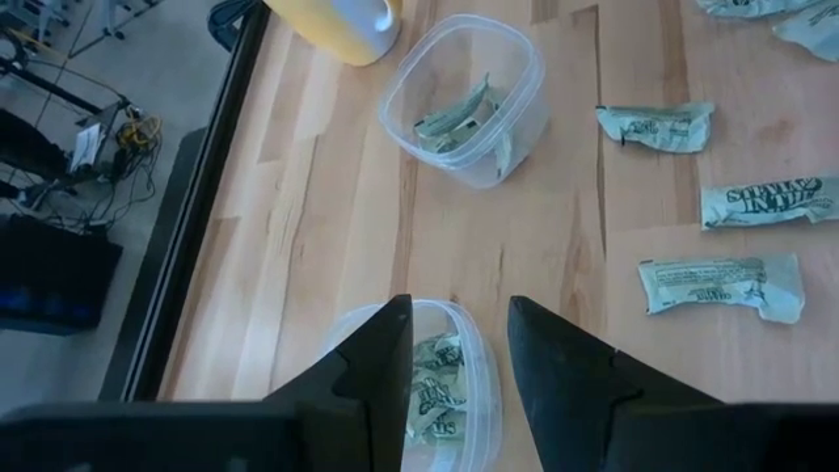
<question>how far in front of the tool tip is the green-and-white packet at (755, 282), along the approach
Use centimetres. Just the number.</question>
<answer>6.1</answer>
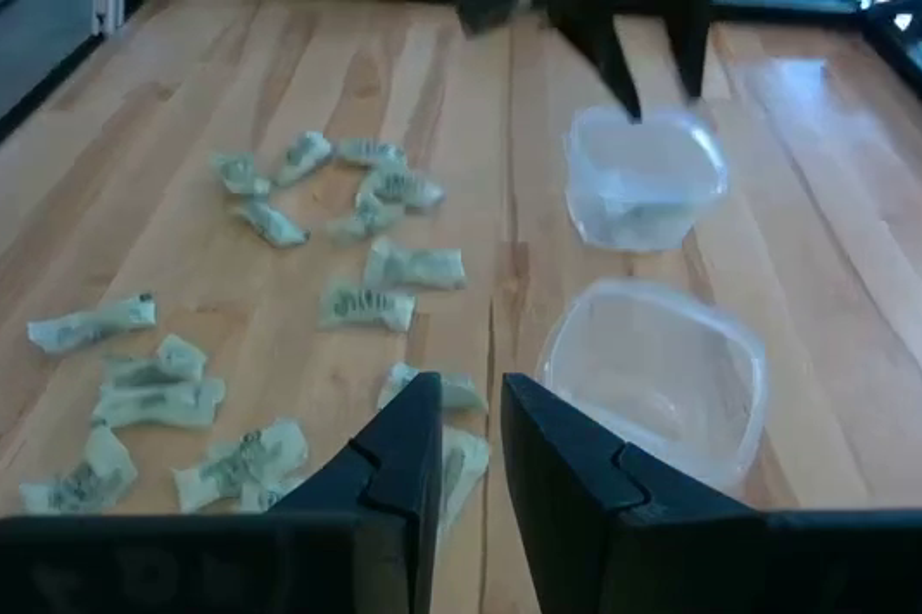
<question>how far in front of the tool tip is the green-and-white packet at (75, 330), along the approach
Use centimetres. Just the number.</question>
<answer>17.5</answer>
